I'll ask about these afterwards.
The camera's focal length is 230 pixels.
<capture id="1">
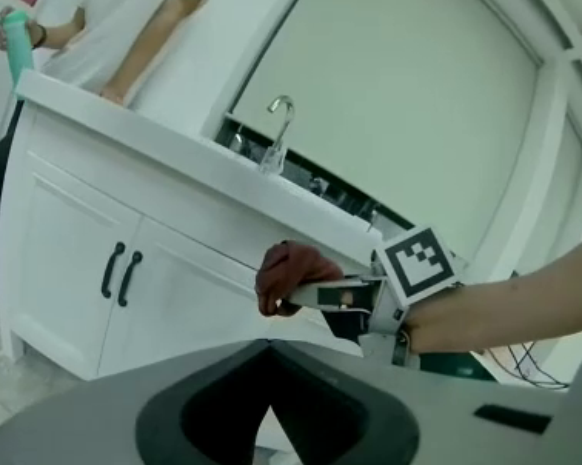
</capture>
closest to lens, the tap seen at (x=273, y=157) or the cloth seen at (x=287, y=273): the cloth
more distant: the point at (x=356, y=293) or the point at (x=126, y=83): the point at (x=126, y=83)
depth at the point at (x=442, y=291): 22 cm
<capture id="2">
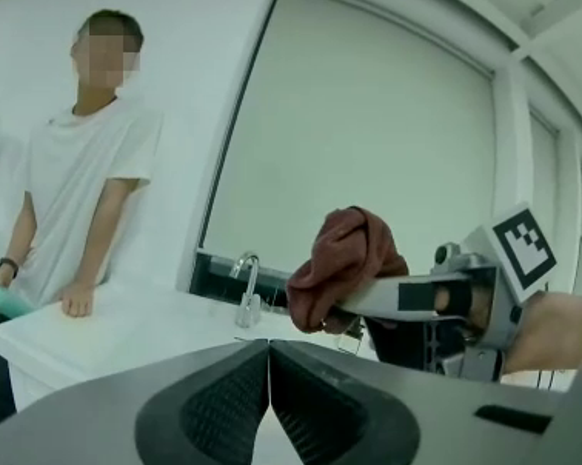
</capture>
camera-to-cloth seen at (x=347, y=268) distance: 16 cm
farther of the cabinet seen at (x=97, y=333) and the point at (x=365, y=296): the cabinet seen at (x=97, y=333)
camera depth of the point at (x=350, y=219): 17 cm
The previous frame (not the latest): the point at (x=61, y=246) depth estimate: 32 cm
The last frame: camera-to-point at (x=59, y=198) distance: 45 cm
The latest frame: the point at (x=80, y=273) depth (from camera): 48 cm
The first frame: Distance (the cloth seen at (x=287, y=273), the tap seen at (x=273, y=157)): 52 cm
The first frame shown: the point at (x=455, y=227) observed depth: 115 cm
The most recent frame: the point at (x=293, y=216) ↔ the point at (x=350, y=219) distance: 82 cm
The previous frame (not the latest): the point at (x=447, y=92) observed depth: 98 cm
